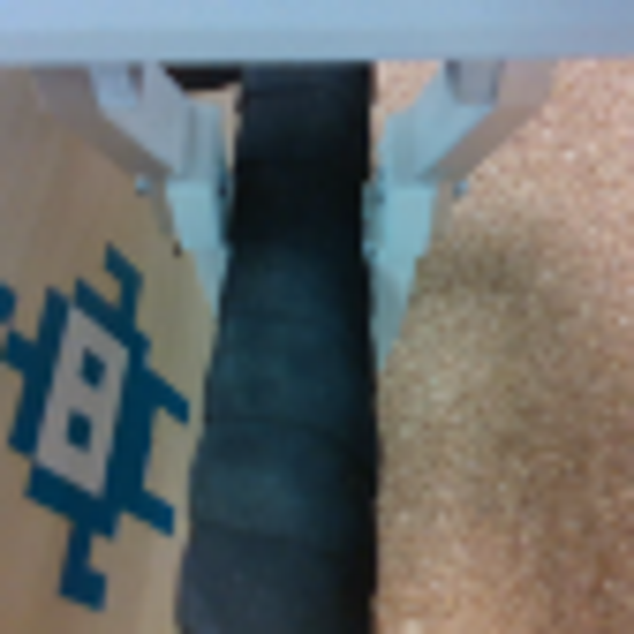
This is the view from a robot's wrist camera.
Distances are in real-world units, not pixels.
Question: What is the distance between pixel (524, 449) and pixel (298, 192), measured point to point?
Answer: 6 inches

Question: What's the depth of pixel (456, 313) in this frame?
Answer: 12 inches

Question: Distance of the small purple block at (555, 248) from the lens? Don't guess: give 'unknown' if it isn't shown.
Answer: unknown

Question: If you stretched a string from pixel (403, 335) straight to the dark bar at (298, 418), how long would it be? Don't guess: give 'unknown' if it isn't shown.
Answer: 7 inches

